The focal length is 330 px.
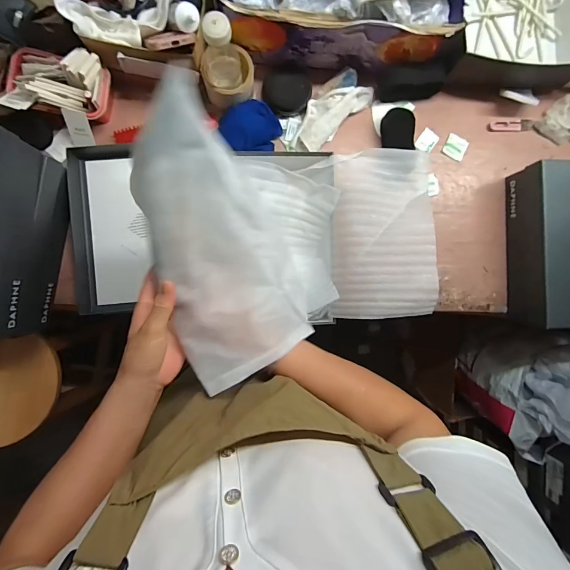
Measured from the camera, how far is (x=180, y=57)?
0.535m

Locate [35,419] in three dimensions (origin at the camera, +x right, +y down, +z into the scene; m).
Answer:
(-0.528, 0.282, 0.719)

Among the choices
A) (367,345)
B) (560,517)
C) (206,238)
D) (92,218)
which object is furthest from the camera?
(367,345)

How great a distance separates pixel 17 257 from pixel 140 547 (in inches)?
18.56

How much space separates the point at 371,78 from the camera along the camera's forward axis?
2.077 feet

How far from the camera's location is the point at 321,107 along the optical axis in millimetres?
625

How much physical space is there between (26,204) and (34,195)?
0.023 metres

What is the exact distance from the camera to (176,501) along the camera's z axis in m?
0.254

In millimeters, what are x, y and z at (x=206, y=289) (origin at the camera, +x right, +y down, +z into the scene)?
(-87, 3, 369)

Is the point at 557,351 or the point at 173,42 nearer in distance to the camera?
the point at 173,42

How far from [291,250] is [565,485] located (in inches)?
32.55

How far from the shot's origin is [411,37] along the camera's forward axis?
0.539 meters

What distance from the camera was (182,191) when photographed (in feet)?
1.100

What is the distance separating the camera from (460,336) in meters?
0.959

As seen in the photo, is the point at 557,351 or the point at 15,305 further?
the point at 557,351

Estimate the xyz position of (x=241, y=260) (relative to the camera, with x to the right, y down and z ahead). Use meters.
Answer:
(-0.047, -0.028, 0.366)

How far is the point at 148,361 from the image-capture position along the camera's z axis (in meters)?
0.356

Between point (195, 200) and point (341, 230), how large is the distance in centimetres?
28.1

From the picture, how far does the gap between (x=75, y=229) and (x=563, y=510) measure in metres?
1.195

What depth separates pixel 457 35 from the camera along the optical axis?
0.546 m

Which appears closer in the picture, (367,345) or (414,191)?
(414,191)

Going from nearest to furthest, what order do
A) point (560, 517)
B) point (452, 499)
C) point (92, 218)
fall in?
point (452, 499), point (92, 218), point (560, 517)

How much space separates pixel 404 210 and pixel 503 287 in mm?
298
